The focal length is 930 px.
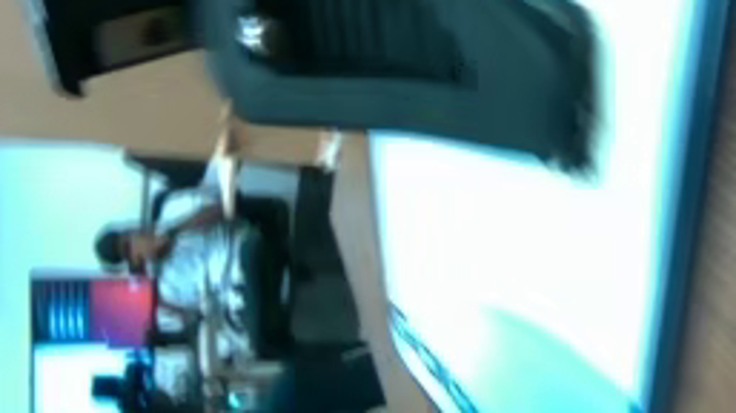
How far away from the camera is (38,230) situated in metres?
4.084

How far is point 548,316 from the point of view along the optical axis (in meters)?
0.134

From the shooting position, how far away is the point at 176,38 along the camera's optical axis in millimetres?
173

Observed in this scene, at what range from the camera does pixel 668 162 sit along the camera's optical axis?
0.096 meters

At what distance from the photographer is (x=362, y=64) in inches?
5.48

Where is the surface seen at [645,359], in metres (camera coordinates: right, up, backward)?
(0.034, -0.019, -0.112)

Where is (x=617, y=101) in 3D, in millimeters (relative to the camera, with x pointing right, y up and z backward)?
(28, 12, -100)

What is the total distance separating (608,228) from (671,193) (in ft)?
0.047

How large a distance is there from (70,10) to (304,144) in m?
0.761

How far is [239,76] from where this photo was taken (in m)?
0.158

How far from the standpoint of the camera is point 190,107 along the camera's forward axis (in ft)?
2.918

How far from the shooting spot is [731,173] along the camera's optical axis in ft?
0.885

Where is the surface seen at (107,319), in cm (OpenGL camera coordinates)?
(-87.1, -37.8, -329.5)

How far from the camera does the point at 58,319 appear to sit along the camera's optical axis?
3.295 m
